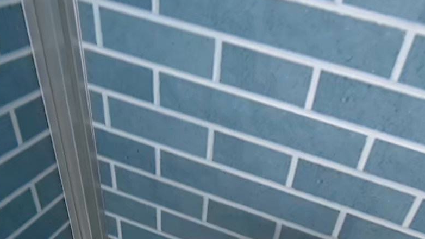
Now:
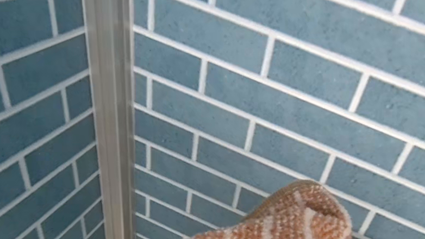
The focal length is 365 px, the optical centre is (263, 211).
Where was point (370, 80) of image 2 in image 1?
[322, 74]
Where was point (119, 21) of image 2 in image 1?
[65, 38]
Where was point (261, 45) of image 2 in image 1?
[209, 49]
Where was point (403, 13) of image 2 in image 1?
[346, 1]
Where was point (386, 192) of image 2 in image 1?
[354, 190]
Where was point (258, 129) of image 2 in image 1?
[217, 136]
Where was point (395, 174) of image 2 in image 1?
[360, 170]
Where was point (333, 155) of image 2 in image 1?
[295, 156]
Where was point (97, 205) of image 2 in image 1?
[65, 229]
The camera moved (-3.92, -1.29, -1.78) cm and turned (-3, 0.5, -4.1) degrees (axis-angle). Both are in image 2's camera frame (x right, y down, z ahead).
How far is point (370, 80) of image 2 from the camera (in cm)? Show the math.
Same point in image 1: (322, 74)
Lens distortion: small, but non-square pixels can throw off triangulation
Depth ~ 32.5 cm
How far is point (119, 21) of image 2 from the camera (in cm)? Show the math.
Same point in image 1: (65, 38)
Lens distortion: small, but non-square pixels can throw off triangulation
Depth ~ 35.9 cm
